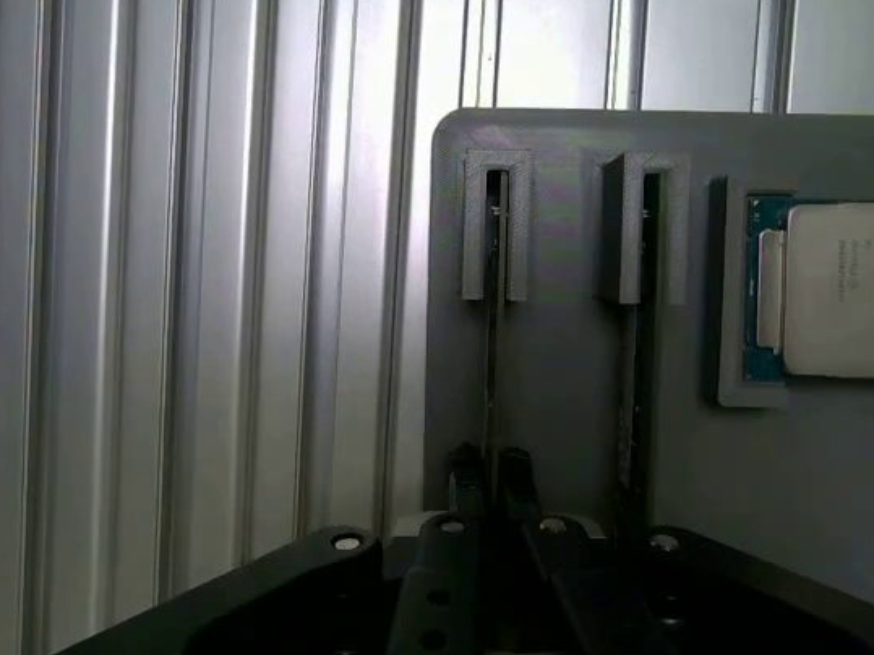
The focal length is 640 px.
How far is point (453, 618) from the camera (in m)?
0.080
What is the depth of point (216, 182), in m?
0.180
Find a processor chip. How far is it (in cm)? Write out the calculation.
Pixel: (863, 281)
Edge pixels: (863, 203), (863, 376)
Span in pixels = 376 - 203 = 173 px
Actual span ~ 4.1 cm
Depth = focal length * actual span / span in pixels = 640 * 4.1 / 173 = 15.2 cm
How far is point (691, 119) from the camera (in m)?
0.164
